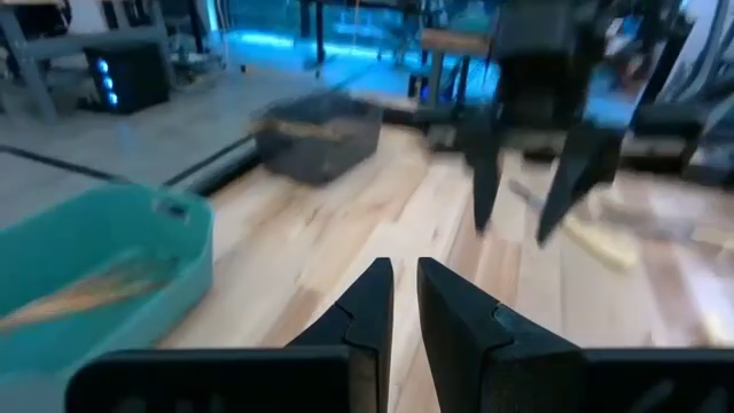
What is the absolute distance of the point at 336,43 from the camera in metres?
4.064

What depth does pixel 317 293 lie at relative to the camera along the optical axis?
0.368 meters

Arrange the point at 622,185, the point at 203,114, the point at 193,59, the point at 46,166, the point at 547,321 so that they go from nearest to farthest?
the point at 547,321
the point at 622,185
the point at 46,166
the point at 203,114
the point at 193,59

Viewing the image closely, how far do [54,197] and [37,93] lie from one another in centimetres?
124.1

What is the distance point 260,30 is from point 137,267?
4576 millimetres

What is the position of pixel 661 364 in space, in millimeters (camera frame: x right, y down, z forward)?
(28, 15, 35)

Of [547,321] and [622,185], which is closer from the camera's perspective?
[547,321]

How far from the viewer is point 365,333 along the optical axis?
0.063 meters

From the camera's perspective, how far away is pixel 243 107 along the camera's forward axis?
3179 mm

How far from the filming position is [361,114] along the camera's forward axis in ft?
2.139

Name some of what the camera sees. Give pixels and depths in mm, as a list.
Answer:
- teal bin [91, 271]: 360 mm

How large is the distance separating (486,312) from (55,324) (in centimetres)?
38.9

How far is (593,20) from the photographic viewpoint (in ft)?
0.693

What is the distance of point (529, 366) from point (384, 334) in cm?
2.6

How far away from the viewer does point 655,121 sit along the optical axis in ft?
0.712

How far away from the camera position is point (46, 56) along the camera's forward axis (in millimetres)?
2514

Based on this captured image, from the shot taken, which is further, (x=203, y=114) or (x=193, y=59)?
(x=193, y=59)

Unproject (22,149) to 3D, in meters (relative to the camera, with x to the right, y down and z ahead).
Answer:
(-2.192, -0.380, 2.314)
